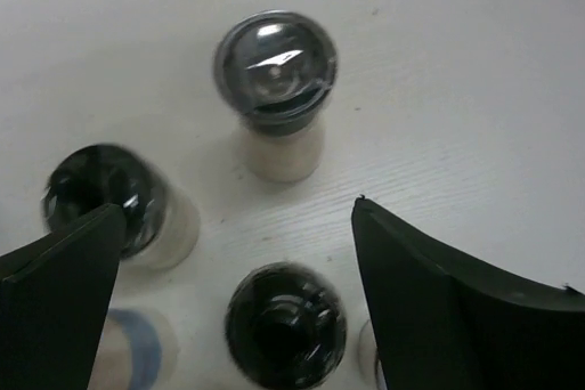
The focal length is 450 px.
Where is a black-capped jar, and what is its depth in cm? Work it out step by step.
Pixel: (286, 318)
Edges: (241, 283), (331, 373)
Size in the image = sqrt((331 - 241)**2 + (373 - 283)**2) = 127 px
Physical size ~ 5.8 cm
Depth = focal length * physical size / size in the image = 450 * 5.8 / 127 = 20.6 cm
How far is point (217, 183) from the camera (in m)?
0.343
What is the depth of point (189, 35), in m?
0.385
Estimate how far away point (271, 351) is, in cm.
20.0
